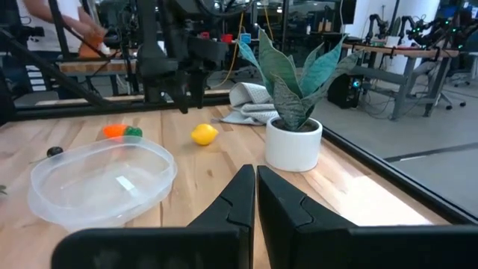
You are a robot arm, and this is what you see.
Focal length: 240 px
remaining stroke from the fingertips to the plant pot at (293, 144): 28 cm.
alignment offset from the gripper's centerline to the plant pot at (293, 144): 8 cm right / 11 cm down.
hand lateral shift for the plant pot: 8 cm right.
